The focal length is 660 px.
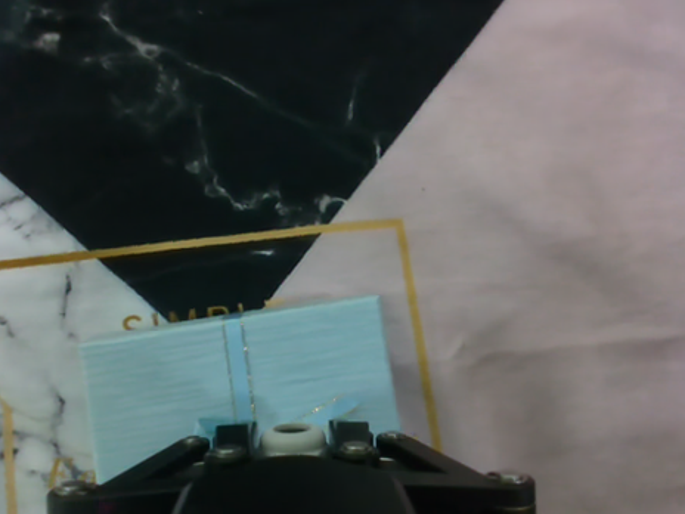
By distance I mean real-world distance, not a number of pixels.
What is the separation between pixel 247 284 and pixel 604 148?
237 millimetres

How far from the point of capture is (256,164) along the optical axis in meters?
0.401

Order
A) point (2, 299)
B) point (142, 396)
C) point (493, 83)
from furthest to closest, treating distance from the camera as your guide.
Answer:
point (493, 83) > point (2, 299) > point (142, 396)

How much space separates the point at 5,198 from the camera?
38.4cm

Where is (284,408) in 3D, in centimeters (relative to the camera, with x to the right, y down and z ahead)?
(-3.0, 7.8, 34.3)

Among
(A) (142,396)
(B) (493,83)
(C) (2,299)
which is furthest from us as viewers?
(B) (493,83)

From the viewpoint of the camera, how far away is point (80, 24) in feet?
1.277

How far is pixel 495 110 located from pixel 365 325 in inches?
6.52

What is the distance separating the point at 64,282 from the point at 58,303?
13 millimetres

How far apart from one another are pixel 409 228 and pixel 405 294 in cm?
4.1

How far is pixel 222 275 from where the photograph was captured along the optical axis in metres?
0.400

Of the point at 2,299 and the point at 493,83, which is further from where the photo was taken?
the point at 493,83

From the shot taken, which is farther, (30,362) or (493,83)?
(493,83)

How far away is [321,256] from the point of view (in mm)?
405

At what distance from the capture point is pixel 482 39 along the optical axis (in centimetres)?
41.7

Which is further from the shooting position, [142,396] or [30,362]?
[30,362]

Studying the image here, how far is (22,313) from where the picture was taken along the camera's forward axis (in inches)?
15.14

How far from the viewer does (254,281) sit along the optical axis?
402mm

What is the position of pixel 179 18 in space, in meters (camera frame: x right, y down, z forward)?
(-0.098, -0.144, 0.396)

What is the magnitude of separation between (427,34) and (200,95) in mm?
144

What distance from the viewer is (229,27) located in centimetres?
40.0

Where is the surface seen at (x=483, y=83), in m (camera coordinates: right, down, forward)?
(0.087, -0.107, 0.417)

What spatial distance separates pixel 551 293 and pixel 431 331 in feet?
0.256
